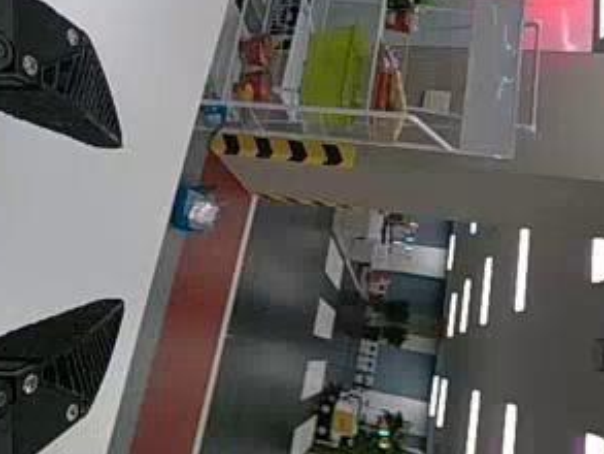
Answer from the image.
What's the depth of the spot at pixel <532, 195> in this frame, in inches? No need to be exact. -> 90
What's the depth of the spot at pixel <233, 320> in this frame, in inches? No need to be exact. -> 128
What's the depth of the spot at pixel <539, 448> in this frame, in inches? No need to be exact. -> 179
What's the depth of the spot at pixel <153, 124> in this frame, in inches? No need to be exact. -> 20
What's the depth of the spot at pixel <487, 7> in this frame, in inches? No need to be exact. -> 73
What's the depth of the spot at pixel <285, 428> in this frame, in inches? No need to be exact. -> 208
